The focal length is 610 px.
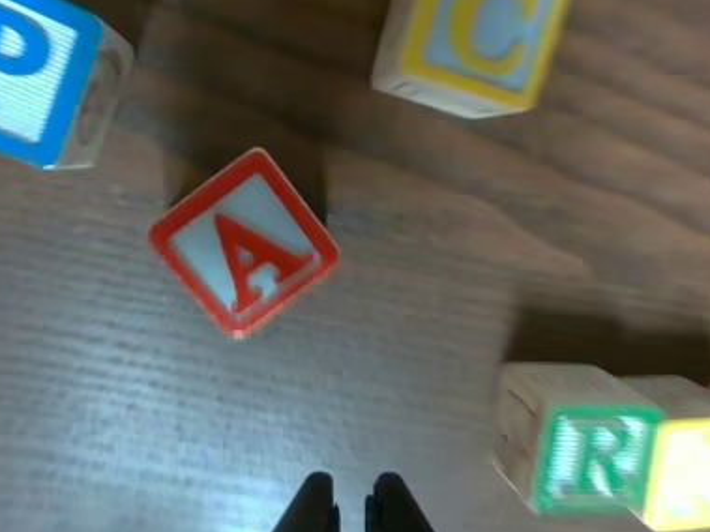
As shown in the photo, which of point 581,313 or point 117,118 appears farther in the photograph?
point 581,313

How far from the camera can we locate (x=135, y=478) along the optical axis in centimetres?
15.9

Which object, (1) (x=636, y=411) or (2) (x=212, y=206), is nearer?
(2) (x=212, y=206)

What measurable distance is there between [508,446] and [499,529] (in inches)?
1.32

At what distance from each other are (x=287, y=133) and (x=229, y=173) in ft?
0.111

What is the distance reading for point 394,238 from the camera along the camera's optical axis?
159 millimetres

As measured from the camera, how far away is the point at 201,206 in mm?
121

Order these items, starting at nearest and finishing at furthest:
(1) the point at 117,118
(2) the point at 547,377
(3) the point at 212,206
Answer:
1. (3) the point at 212,206
2. (1) the point at 117,118
3. (2) the point at 547,377

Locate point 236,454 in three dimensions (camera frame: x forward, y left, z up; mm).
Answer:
(162, 32, -51)

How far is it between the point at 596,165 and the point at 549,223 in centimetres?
2.0

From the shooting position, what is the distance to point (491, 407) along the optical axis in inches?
6.79

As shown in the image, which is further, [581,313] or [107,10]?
[581,313]

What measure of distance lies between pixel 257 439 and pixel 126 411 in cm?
3.5

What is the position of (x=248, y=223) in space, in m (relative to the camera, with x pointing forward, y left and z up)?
(0.122, 0.021, 0.008)

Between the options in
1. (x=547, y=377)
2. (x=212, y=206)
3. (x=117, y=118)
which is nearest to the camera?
(x=212, y=206)

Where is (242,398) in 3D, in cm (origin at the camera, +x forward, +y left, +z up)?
(16.0, 3.0, -3.5)

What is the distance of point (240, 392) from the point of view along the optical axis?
0.523 feet

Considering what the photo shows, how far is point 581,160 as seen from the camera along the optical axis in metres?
0.163

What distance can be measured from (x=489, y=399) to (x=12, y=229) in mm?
132

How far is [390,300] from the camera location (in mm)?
162

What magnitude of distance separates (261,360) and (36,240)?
0.062m

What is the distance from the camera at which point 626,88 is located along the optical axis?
162 millimetres

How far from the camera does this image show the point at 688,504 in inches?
5.99
